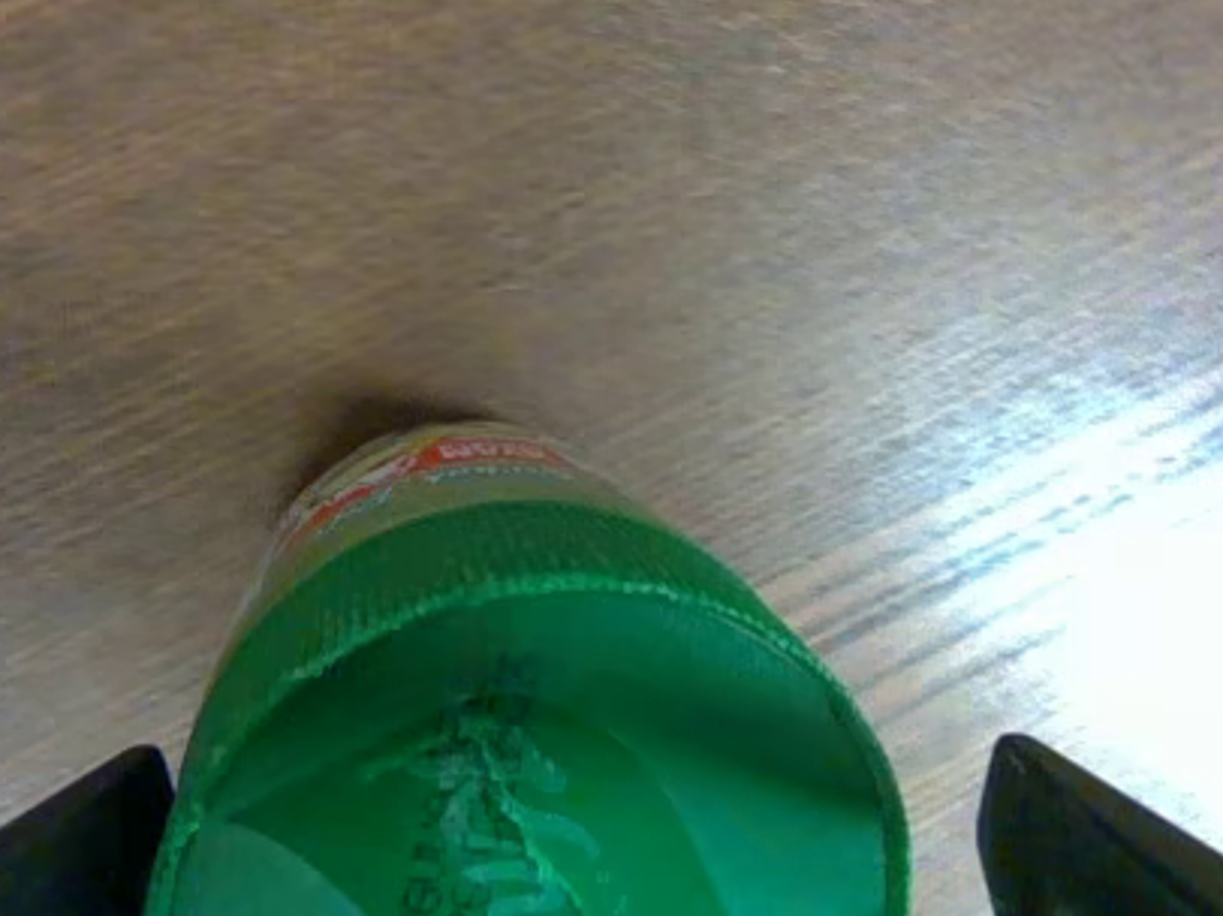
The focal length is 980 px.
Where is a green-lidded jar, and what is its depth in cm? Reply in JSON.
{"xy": [534, 784], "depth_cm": 8.5}
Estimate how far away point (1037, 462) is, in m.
0.181
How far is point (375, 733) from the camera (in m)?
0.082
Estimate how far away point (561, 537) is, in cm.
9.0
